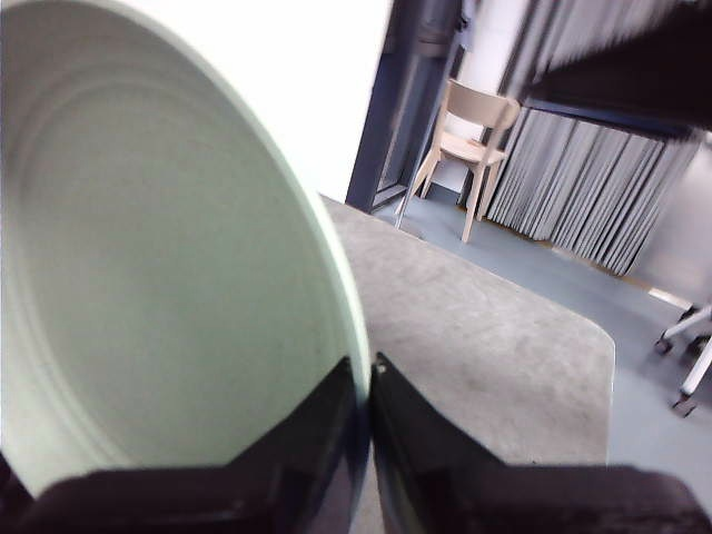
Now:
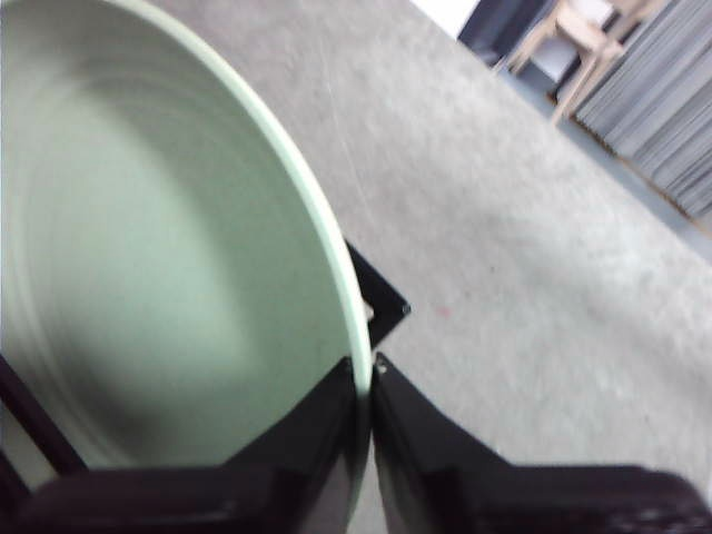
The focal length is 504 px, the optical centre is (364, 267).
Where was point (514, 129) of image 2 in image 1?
[386, 251]
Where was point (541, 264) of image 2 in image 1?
[420, 355]
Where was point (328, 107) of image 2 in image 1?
hidden
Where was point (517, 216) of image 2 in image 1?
[395, 321]
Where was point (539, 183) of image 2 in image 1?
[412, 289]
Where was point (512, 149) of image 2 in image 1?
[385, 268]
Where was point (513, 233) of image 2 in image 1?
[391, 336]
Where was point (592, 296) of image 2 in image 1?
[471, 370]
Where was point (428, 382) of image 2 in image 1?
hidden
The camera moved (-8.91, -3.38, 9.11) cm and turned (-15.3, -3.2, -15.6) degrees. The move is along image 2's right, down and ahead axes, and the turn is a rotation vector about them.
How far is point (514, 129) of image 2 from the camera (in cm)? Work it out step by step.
Match in image 1: (386, 251)
Lens distortion: small
Corrected for the turn = (386, 251) rotated by (15.3, 3.2, 15.6) degrees = (438, 124)
Disparity in x = 438 - 514 = -76 px
Pixels from centre = 438 - 364 = 74 px
Depth = (focal length * move right - pixels from centre * move ahead) / disparity = (504 * (-8.91) - 74 * 9.11) / (-76) = (-4490.64 - 674.14) / (-76) = -5164.78 / (-76) = 68.0 cm
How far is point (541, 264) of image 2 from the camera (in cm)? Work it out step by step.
Match in image 1: (420, 355)
Lens distortion: small
Corrected for the turn = (420, 355) rotated by (15.3, 3.2, 15.6) degrees = (440, 237)
Disparity in x = 440 - 541 = -101 px
Pixels from centre = 440 - 364 = 76 px
Depth = (focal length * move right - pixels from centre * move ahead) / disparity = (504 * (-8.91) - 76 * 9.11) / (-101) = (-4490.64 - 692.36) / (-101) = -5183 / (-101) = 51.3 cm
